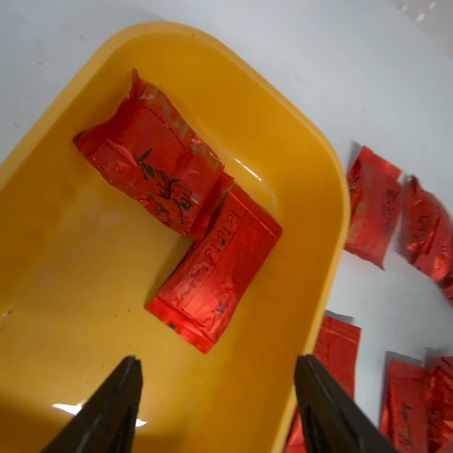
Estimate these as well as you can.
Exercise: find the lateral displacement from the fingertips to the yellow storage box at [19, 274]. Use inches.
Left by 4.5 in
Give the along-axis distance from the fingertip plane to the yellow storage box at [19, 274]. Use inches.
2.1 in
